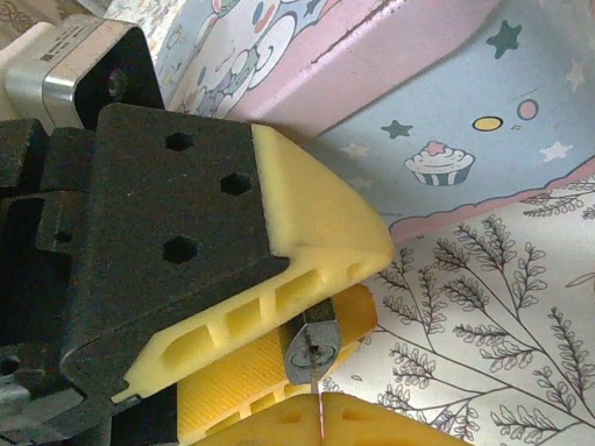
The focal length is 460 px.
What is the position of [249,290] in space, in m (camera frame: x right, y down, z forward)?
(-0.008, 0.012, 0.080)

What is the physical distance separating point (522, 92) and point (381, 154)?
33mm

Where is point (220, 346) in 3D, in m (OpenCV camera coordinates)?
(-0.015, 0.024, 0.087)

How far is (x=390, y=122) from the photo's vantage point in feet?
0.336

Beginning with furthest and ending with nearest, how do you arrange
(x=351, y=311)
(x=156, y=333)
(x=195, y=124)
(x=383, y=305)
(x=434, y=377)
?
(x=383, y=305), (x=434, y=377), (x=351, y=311), (x=195, y=124), (x=156, y=333)

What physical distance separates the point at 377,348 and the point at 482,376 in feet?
0.133

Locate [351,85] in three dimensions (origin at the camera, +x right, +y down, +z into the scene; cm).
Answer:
(1.1, -2.8, 9.3)

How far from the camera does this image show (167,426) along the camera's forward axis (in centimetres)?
10.9

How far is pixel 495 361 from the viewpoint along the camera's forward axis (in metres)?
0.140

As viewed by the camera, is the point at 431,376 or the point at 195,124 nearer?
the point at 195,124

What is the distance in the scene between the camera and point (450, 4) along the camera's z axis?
7.8 cm

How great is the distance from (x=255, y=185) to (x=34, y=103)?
0.080 m

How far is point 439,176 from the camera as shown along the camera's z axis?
116mm

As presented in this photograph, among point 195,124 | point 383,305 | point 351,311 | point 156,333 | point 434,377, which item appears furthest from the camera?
point 383,305

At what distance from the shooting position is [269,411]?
3.14 inches

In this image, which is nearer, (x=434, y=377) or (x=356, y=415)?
(x=356, y=415)

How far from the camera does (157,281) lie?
0.074 m

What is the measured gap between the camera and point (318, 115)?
0.101 m

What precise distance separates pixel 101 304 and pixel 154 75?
111 mm

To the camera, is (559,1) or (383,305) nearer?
(559,1)

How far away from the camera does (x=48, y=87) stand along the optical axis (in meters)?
0.127

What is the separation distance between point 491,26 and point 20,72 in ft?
0.398

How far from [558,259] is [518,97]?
2.79 inches
